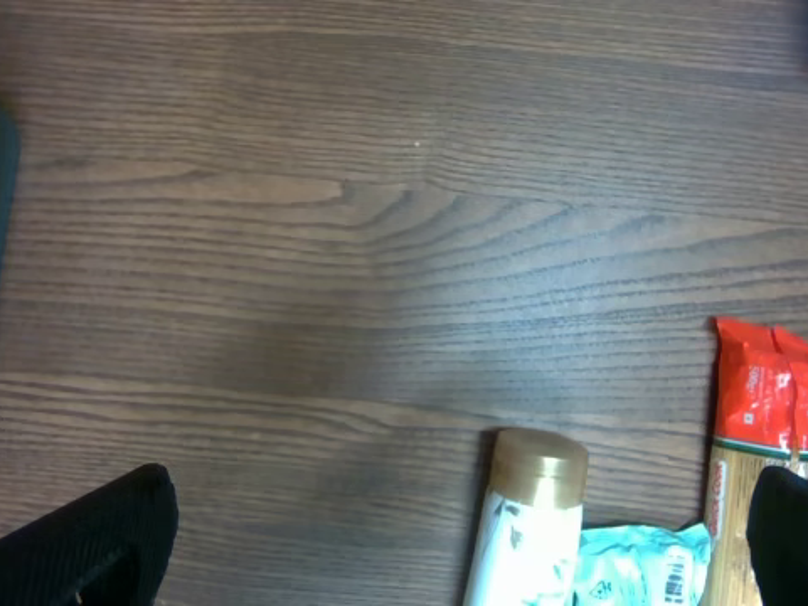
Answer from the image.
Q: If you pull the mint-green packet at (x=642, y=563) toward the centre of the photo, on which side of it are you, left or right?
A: left
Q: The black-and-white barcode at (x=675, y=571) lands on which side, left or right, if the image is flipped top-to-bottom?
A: right
